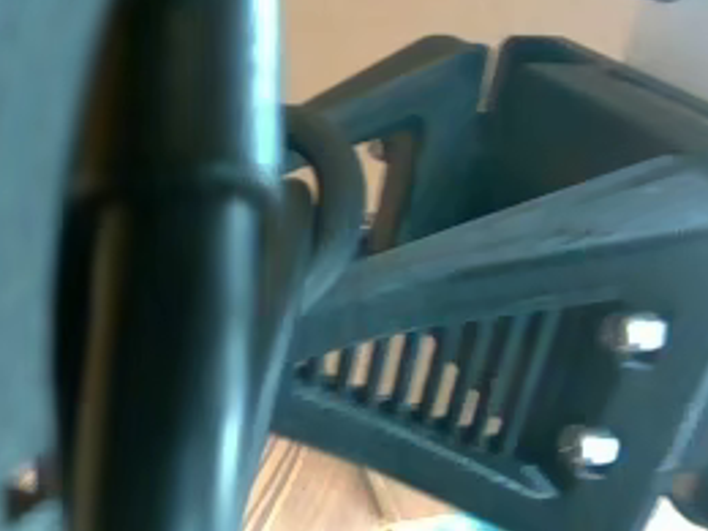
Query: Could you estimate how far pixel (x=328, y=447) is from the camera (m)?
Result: About 0.140 m.
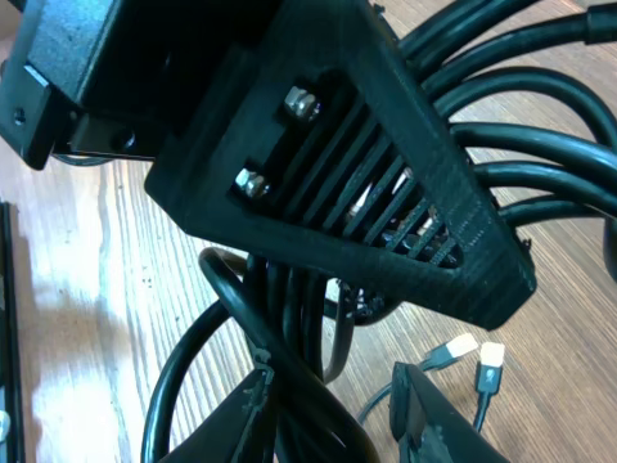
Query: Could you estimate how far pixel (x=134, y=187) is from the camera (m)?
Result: About 0.508 m.
